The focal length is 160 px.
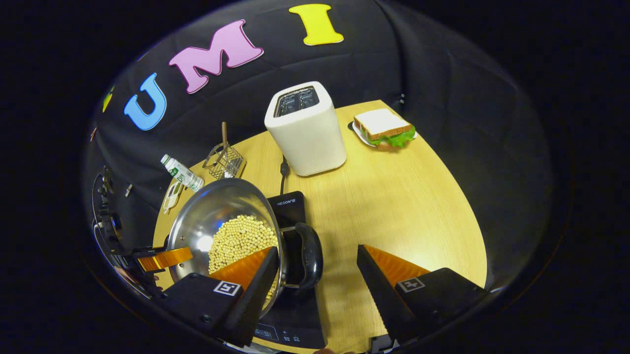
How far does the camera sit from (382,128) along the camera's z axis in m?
0.30

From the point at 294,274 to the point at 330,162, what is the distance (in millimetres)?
244

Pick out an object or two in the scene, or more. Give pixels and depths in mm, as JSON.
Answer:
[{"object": "flat black induction cooktop", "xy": [290, 206], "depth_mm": 266}, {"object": "light wooden tabletop", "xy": [404, 206], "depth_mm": 243}]

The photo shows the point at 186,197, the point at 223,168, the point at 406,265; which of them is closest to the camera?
the point at 406,265

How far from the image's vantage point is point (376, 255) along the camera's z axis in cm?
11.4

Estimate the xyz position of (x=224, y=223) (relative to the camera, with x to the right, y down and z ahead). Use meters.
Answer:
(-0.176, 0.095, 0.263)

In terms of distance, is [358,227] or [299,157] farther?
[299,157]

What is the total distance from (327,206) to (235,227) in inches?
7.10

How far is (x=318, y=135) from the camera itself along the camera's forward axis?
0.27 m

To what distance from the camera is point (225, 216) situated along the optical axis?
268 millimetres

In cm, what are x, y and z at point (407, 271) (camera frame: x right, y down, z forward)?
(6.6, 7.2, 8.0)

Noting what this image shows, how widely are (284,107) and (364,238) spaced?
1.011 ft

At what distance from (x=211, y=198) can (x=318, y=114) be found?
0.26 metres

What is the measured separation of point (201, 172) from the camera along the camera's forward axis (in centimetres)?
56.4

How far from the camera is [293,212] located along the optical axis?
0.26 meters

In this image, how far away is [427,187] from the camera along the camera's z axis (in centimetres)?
24.5

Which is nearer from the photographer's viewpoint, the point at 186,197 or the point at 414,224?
the point at 414,224

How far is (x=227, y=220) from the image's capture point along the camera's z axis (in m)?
0.27
